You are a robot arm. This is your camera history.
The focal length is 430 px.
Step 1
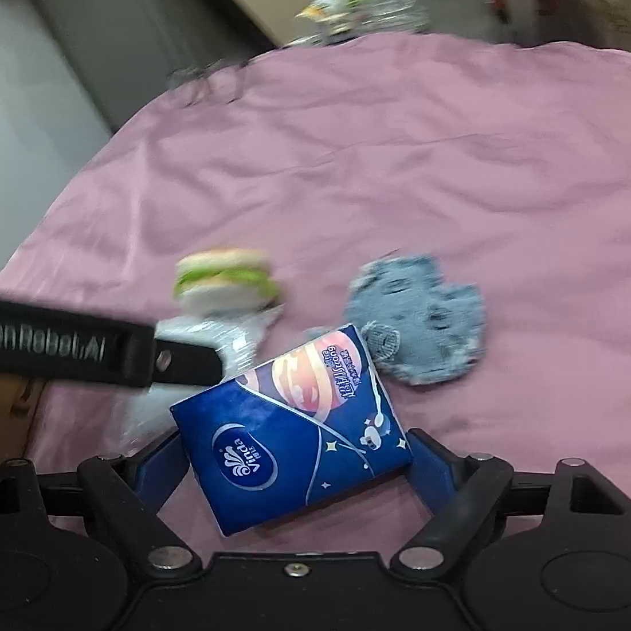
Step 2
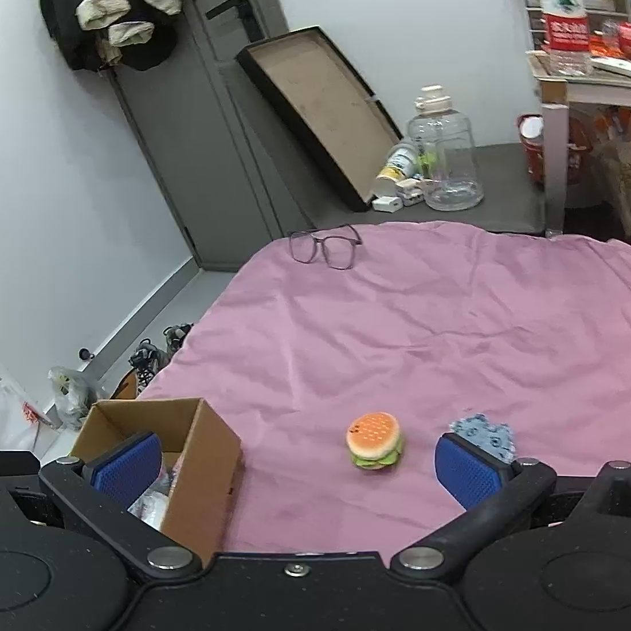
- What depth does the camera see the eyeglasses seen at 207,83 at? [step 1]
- 434 mm
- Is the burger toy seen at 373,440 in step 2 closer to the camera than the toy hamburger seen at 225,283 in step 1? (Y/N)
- N
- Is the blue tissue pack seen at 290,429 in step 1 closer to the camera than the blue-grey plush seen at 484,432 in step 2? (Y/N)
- Y
